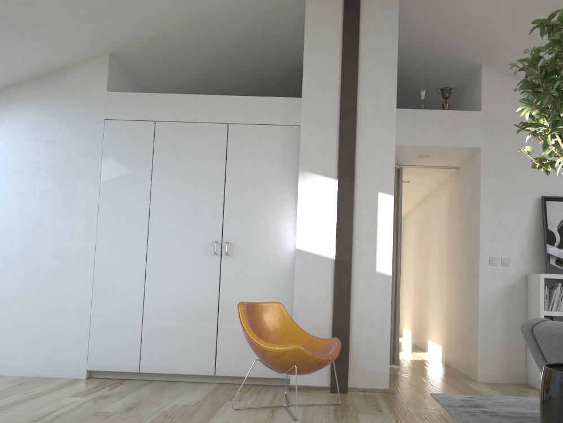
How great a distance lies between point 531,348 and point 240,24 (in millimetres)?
3778

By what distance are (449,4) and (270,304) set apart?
3.02 metres

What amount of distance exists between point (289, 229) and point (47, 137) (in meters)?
2.28

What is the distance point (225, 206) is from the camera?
14.5ft

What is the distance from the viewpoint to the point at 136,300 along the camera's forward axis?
4346 mm

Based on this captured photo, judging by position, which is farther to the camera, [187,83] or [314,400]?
[187,83]

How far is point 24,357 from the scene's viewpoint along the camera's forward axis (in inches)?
171

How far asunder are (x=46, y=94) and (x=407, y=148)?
3.41 meters

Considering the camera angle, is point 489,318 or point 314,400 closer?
point 314,400

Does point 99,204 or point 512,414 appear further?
point 99,204

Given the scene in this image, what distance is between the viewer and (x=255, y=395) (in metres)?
3.78

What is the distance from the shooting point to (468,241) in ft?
17.1

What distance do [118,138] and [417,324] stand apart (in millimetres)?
5342

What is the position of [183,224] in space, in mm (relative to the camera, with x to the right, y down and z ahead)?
(-839, 117, 4416)

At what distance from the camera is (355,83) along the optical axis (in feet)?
14.1

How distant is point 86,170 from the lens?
456cm

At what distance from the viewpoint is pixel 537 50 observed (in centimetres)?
219

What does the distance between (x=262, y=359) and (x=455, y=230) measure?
3.34 meters

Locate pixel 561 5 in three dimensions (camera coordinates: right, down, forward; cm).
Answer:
(215, -158, 386)

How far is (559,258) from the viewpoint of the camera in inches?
182

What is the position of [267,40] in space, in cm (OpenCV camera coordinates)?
(-13, -175, 537)

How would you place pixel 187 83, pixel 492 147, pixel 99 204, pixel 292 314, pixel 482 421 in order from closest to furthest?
pixel 482 421 < pixel 292 314 < pixel 99 204 < pixel 492 147 < pixel 187 83

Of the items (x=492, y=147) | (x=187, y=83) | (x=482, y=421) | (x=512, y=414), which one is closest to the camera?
(x=482, y=421)
